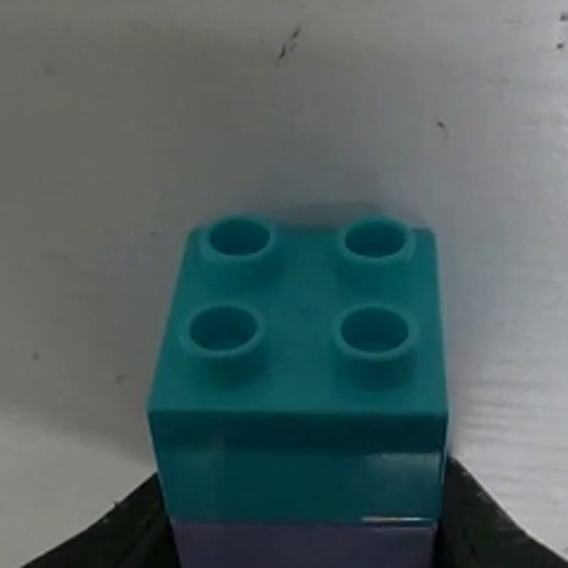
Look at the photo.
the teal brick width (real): 3.1 centimeters
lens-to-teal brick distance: 9.7 centimeters
